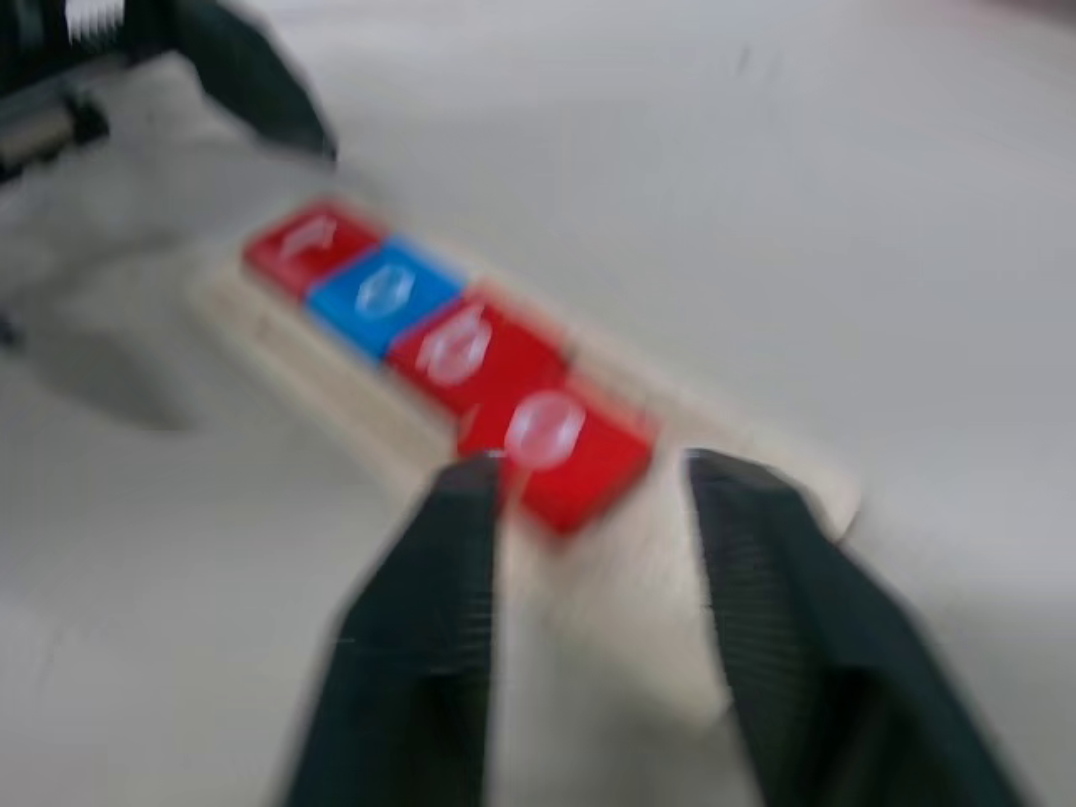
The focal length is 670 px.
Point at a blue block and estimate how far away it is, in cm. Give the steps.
Pixel: (382, 295)
Opposite edges: (339, 332), (430, 257)
Apparent size = √((430 - 339)² + (332 - 257)²) = 118 px
Real size ≈ 3.0 cm
Distance from the camera = focal length × real size / apparent size = 670 × 3.0 / 118 = 17.0 cm
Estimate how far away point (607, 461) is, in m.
0.126
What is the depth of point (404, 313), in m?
0.155
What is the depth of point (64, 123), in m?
0.167
